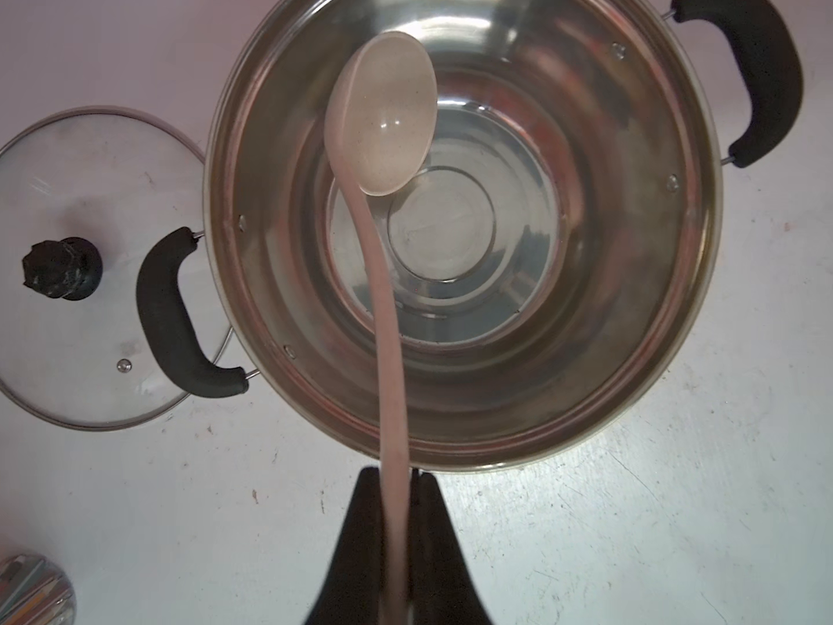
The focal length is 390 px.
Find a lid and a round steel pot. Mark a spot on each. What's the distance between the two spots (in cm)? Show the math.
Lid: pixel (91, 186), depth ≈ 32.4 cm
Round steel pot: pixel (551, 230), depth ≈ 31.6 cm
Offset across the image ≈ 38.1 cm
Depth offset = 32.4 − 31.6 = 0.8 cm
Total distance = √(offset across the image² + depth offset²) = √(38.1² + 0.8²) = 38.1 cm
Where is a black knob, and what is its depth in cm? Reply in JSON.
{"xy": [64, 266], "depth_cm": 27.7}
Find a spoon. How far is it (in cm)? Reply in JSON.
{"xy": [381, 116], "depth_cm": 24.2}
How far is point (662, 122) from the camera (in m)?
0.214
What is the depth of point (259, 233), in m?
0.234
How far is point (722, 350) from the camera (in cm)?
31.0
